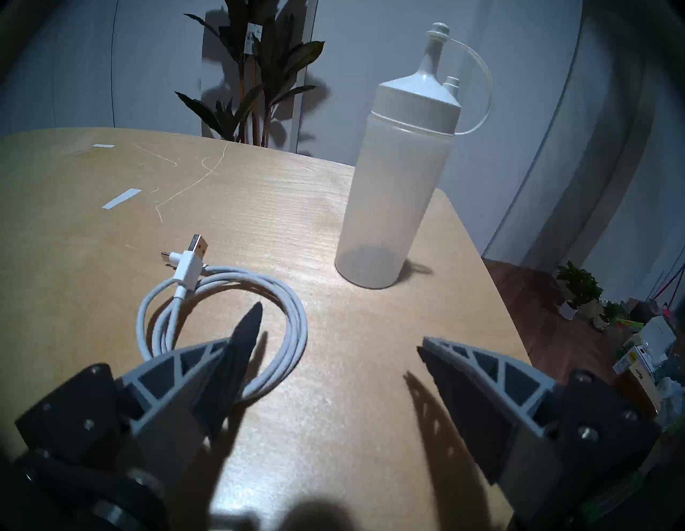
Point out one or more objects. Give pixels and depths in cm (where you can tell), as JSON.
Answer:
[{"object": "translucent white squeeze bottle", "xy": [393, 192], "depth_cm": 14.3}, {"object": "coiled white cable", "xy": [225, 296]}]

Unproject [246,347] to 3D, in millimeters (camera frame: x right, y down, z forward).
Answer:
(-37, 32, 101)

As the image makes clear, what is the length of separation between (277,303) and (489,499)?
0.490 feet

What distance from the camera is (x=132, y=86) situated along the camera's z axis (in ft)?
4.273

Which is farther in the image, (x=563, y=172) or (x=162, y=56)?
(x=563, y=172)

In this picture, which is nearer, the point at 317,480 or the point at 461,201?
the point at 317,480

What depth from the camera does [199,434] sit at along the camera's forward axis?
7.3 cm

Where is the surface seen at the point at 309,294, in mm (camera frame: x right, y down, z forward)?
(-20, 19, 173)

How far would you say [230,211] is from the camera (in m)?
0.237

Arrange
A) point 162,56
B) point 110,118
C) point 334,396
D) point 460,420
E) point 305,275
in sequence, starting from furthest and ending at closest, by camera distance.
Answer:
1. point 110,118
2. point 162,56
3. point 305,275
4. point 334,396
5. point 460,420

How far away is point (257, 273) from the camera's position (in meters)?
0.180

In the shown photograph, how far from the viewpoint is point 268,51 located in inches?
39.69

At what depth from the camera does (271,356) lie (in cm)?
13.4

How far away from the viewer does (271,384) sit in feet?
0.391

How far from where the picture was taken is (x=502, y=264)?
6.085ft

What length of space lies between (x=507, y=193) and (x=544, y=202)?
465 mm

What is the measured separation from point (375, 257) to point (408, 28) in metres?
1.560

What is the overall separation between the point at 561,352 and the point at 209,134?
226.1cm
